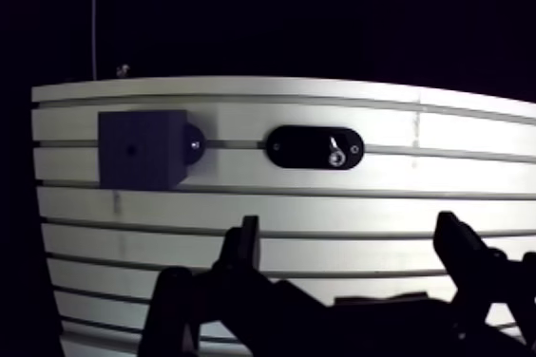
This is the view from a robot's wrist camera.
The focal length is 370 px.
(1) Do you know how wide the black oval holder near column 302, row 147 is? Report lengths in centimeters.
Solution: Approximately 4.4 centimeters.
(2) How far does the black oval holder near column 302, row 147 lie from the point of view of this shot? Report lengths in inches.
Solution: Approximately 15.0 inches.
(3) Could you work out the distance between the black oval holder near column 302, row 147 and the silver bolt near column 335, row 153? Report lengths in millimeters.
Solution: Approximately 35 millimeters.
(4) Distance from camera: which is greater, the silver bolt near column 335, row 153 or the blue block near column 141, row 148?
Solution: The silver bolt.
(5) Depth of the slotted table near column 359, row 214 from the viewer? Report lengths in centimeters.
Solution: Approximately 40.6 centimeters.
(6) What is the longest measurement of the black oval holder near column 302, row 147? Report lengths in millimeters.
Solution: Approximately 107 millimeters.
